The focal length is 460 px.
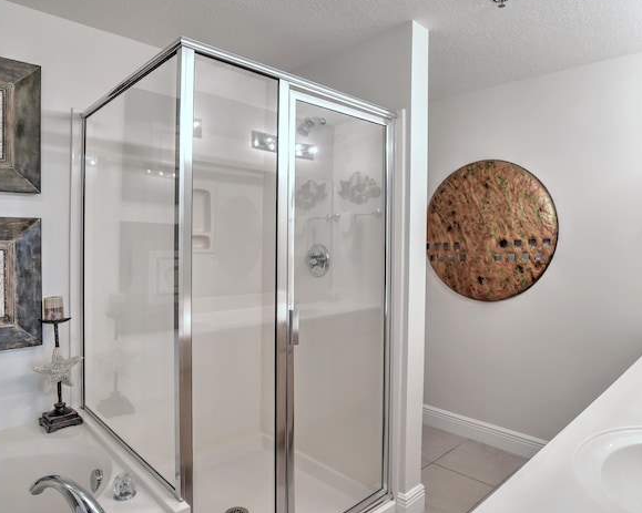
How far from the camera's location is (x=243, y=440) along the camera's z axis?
2.03m

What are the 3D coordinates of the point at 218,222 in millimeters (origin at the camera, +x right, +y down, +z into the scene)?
(-413, -140, 1878)

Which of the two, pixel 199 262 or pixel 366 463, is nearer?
pixel 199 262

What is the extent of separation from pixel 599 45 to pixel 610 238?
3.48ft

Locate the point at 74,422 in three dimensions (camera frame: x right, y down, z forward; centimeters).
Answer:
(-110, 74, 209)

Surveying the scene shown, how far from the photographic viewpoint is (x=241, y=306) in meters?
1.98

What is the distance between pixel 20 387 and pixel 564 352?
2.96 meters

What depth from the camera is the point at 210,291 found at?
1854 mm

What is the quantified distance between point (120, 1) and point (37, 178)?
0.89 metres

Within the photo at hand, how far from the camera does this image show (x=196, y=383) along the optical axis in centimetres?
179

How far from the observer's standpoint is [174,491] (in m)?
1.56

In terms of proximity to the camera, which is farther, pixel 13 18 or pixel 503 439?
pixel 503 439

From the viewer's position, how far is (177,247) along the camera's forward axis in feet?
5.03

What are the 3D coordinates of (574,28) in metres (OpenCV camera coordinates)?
(1.25, -1.12, 2.24)

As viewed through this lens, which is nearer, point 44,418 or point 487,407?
point 44,418

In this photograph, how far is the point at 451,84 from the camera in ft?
10.1

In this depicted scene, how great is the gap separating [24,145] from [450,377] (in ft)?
9.77

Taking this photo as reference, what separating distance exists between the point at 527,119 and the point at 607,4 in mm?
973

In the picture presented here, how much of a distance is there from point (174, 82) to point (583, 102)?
2.40 meters

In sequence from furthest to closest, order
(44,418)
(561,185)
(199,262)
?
1. (561,185)
2. (44,418)
3. (199,262)

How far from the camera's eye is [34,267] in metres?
2.15

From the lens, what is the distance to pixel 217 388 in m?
2.04

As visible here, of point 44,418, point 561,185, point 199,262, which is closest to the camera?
point 199,262
